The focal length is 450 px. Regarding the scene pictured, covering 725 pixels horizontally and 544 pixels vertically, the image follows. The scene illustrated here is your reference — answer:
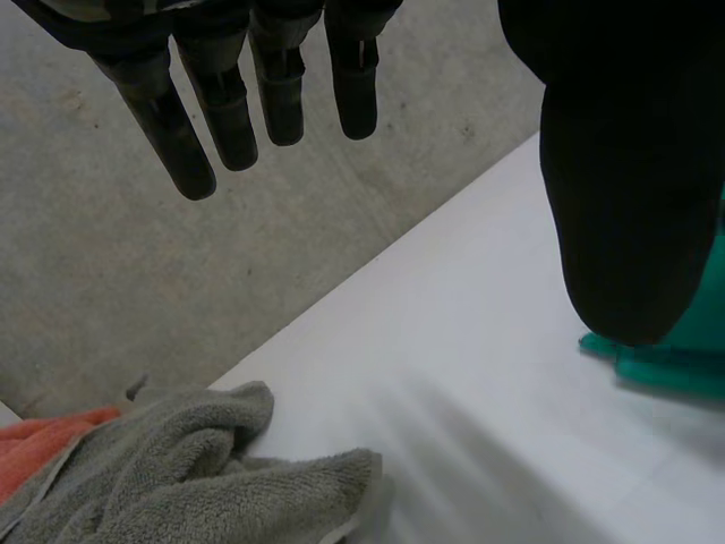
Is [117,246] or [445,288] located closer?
[445,288]

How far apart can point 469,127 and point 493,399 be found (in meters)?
0.561

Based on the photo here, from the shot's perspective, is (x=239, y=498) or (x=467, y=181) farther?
(x=467, y=181)

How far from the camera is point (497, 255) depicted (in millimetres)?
455

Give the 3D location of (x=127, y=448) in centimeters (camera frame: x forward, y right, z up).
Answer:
(32.9, -17.6, -12.9)

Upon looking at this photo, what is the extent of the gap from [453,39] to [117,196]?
55.8cm

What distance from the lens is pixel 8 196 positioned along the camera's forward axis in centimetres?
56.0

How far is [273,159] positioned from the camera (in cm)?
65.1

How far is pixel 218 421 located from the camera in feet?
1.200

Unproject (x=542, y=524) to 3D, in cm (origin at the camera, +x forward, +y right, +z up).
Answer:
(20.6, 8.3, -11.6)

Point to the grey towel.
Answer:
[204, 475]

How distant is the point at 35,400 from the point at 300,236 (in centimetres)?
43.0

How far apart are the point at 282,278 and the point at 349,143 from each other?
230mm

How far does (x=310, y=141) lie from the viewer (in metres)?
0.663

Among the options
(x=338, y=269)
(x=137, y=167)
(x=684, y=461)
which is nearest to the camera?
(x=684, y=461)

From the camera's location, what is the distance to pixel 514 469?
0.777ft

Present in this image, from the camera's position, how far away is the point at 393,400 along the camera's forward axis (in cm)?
35.3

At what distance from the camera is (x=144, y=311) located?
0.629 m

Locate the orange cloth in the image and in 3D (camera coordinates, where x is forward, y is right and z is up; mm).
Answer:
(34, 449), at (389, -290, -153)
